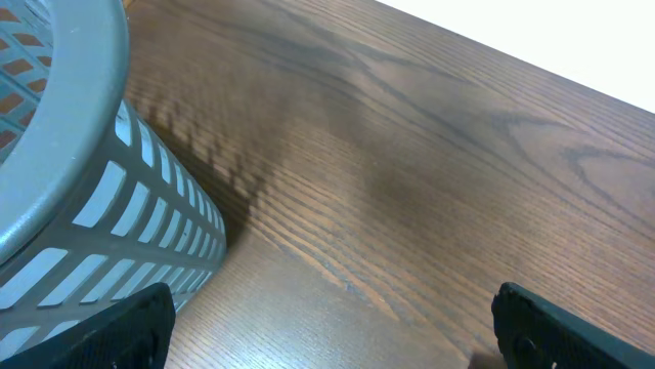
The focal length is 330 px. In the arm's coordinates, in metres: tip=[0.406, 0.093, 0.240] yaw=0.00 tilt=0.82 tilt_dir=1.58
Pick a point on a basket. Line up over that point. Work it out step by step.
Basket: at (73, 154)
Spot straight below the gripper: (330, 308)
Offset right in the picture: about -0.077 m
Offset up in the picture: about 0.042 m
Picture right, in the arm's axes = (cos(yaw), sin(yaw)) = (cos(0.00), sin(0.00)) = (1.000, 0.000)
Picture up, in the arm's axes = (-sin(yaw), cos(yaw)) = (0.000, 1.000)
Move = offset right * picture right + offset up * picture up = -0.077 * (1.000, 0.000) + 0.042 * (0.000, 1.000) = (-0.077, 0.042) m
Target = tip + move = (0.406, 0.093) + (-0.077, 0.042) = (0.329, 0.135) m
Length of the move = sqrt((-0.077)^2 + 0.042^2) = 0.088 m
Lined up before moving (within 0.02 m)? 0.088 >= 0.02, so no
